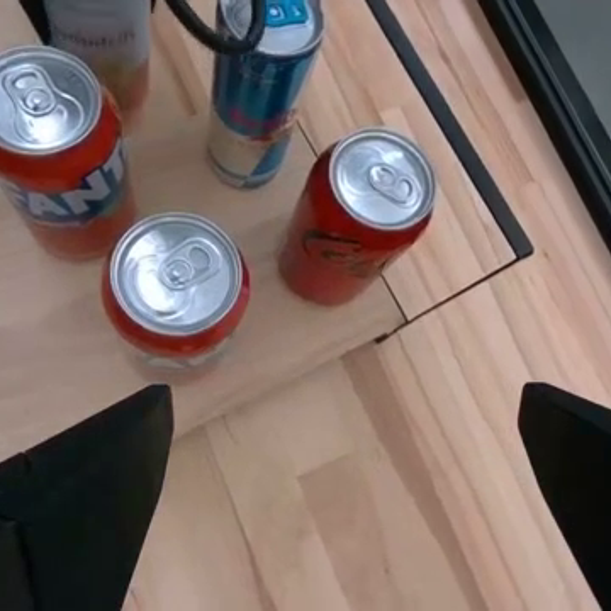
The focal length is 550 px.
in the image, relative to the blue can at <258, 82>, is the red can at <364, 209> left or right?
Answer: right
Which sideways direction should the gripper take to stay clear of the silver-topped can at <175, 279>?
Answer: right
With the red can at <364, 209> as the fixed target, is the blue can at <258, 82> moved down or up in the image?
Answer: down
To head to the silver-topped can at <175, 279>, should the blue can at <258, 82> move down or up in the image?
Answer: down
